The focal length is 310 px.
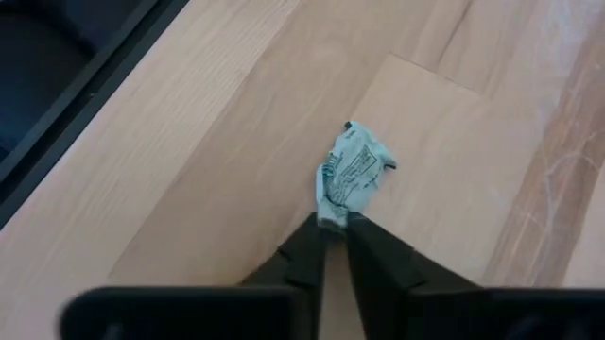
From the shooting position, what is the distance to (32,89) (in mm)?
121

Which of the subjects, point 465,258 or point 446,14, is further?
point 446,14

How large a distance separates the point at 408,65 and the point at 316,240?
87 millimetres

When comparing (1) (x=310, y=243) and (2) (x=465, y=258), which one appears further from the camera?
(2) (x=465, y=258)

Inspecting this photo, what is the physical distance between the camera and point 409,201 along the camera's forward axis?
0.112 m

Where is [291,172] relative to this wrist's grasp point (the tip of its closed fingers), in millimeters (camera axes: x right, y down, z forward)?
(-15, -19, 5)

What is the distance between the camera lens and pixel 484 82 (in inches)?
4.91

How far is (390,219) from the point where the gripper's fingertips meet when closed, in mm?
21

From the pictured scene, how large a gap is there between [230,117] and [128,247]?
0.059 m

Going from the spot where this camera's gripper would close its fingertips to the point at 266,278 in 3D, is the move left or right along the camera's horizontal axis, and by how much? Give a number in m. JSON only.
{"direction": "left", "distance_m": 0.018}

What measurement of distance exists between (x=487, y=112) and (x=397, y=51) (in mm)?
44

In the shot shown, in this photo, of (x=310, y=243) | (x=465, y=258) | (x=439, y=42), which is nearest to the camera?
(x=310, y=243)

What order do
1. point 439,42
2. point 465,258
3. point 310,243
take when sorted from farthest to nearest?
point 439,42, point 465,258, point 310,243

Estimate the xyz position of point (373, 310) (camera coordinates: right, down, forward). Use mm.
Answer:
(17, 34, 76)

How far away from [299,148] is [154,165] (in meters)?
0.054

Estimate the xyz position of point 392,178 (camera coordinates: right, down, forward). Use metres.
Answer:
(0.033, 0.002, 0.114)

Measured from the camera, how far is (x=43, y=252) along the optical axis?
106 mm

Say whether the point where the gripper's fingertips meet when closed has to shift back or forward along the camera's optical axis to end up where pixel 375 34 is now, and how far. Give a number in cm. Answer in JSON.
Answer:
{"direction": "forward", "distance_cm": 2.1}

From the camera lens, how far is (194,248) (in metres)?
0.107

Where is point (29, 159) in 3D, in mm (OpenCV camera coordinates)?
(-104, -5, 114)

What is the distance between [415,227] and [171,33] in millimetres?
126

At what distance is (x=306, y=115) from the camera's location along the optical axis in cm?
12.0

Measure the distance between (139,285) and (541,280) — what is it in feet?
0.453

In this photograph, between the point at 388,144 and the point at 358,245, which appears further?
the point at 388,144

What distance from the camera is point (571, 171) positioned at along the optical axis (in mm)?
115

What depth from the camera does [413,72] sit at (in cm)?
12.6

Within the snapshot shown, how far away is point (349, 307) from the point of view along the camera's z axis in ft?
0.336
